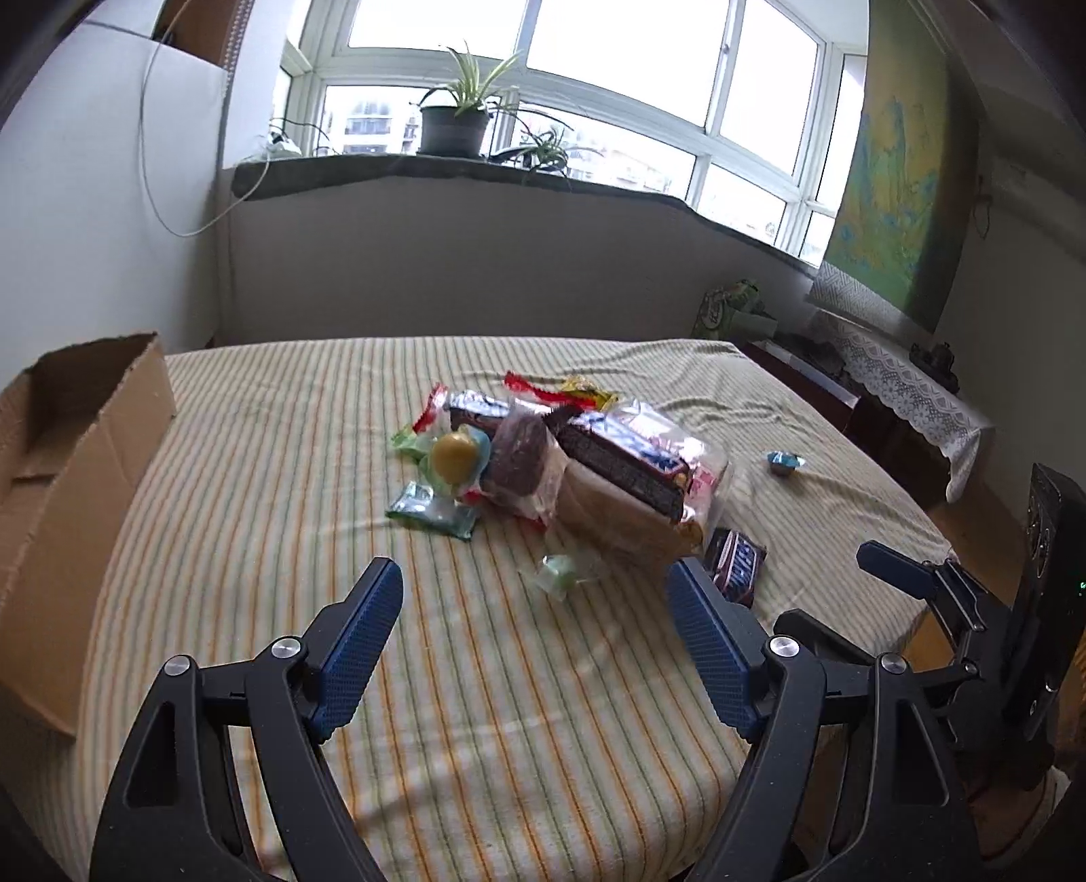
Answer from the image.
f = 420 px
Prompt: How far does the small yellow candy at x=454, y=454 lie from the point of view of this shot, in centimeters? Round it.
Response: ~21 centimeters

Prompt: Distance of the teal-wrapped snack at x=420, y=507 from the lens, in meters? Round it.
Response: ~0.21 meters

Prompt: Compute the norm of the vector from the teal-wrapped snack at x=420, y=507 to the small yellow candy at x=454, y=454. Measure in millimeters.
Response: ~32 millimeters

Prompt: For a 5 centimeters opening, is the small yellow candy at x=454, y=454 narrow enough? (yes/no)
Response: yes

